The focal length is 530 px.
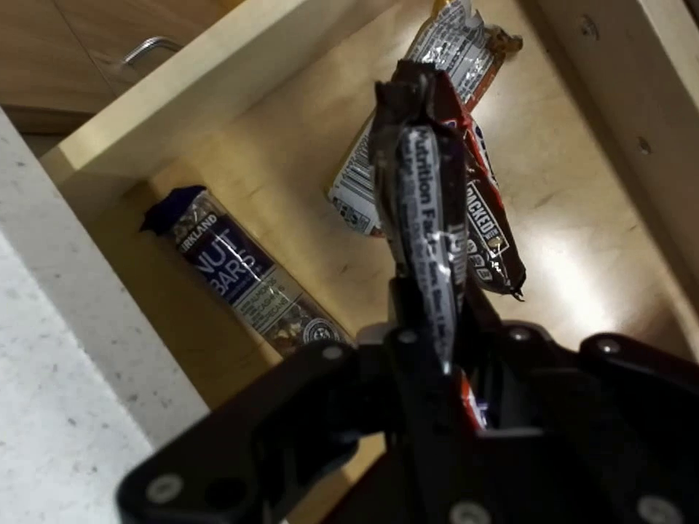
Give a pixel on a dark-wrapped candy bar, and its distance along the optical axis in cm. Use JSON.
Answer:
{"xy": [424, 188], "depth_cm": 13.7}

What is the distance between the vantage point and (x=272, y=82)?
270 millimetres

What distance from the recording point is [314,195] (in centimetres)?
29.5

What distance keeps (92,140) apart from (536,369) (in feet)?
0.61

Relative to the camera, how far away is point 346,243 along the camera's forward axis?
29.8 cm

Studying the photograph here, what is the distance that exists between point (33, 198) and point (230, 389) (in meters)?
0.18

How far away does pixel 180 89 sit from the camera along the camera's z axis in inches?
7.95

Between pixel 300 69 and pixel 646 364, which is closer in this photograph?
pixel 646 364

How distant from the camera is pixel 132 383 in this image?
0.552 feet

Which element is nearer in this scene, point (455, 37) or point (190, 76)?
point (190, 76)

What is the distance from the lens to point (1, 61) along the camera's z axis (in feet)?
0.82

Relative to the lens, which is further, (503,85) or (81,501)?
(503,85)

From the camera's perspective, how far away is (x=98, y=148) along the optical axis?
210 mm

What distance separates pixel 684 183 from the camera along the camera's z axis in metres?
0.23

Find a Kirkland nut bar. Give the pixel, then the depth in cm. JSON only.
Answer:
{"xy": [238, 269], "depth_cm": 29.0}

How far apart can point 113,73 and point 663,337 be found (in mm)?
374

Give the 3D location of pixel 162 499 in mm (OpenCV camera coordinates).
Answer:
(-28, 36, 80)

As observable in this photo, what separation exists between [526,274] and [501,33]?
12.4 cm

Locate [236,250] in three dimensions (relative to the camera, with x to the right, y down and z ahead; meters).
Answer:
(-0.062, -0.006, 0.291)
